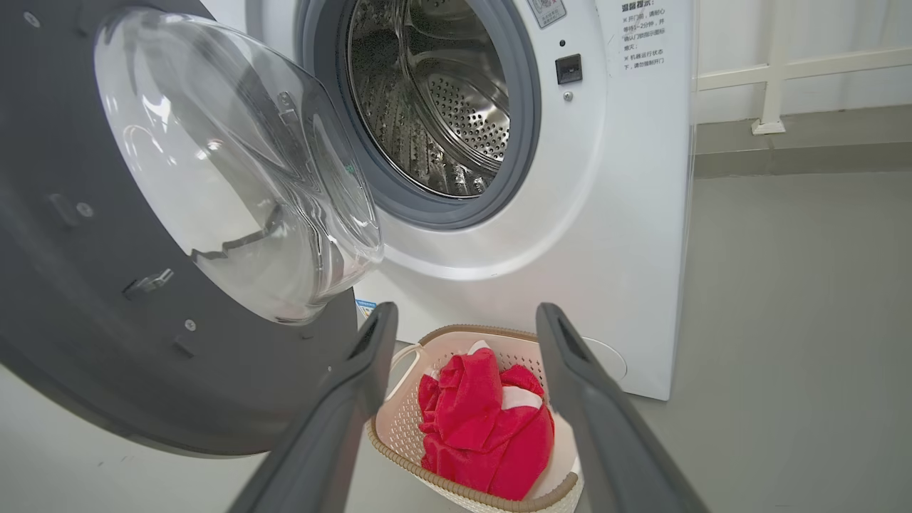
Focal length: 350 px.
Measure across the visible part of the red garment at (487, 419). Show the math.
Actual size ~ 21.1 cm
Edge pixels: (418, 393), (553, 444)
Apparent size = sqrt((553 - 418)**2 + (444 - 393)**2) = 144 px
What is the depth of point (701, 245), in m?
0.768
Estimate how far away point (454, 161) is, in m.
0.781
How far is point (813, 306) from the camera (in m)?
0.560
